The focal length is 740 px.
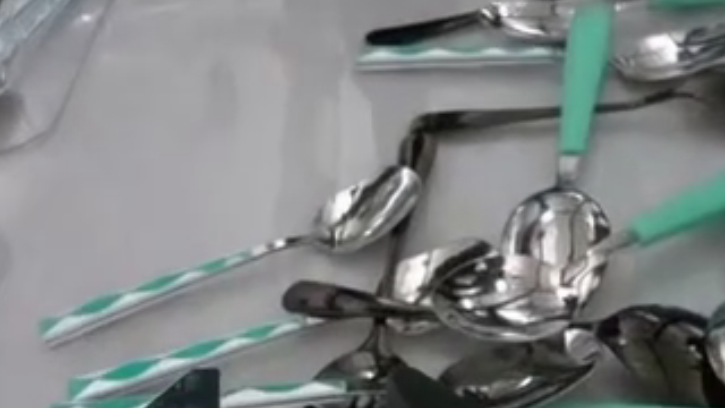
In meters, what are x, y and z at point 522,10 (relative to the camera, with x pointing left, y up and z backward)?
(-0.082, 0.102, -0.424)

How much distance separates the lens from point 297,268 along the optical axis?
1.058ft

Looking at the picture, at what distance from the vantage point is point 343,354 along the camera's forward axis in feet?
0.91

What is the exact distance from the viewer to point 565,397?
0.26 m

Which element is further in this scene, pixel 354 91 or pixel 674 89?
pixel 354 91

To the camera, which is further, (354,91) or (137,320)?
(354,91)

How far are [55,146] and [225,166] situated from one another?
11.5 cm

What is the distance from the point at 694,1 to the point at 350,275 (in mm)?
232

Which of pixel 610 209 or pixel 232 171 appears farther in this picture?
pixel 232 171

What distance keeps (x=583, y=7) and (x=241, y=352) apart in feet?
0.83

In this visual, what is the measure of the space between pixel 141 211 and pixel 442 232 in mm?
150

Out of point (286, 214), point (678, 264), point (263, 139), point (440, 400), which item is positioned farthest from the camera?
point (263, 139)

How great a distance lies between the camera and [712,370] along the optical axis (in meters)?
0.25

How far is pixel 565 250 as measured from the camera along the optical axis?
0.29 m

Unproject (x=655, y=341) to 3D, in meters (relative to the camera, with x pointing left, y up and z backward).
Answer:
(-0.095, -0.046, -0.258)

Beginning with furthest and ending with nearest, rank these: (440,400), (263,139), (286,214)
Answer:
(263,139) → (286,214) → (440,400)

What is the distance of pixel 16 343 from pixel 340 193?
16.3 cm

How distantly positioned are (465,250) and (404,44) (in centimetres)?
17.2

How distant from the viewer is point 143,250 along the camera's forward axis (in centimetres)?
34.3

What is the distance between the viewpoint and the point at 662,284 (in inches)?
11.59

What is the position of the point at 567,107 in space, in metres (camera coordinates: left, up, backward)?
(-0.089, 0.042, -0.356)

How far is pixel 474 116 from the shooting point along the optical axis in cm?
37.2

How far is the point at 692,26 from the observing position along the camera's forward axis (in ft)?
1.33
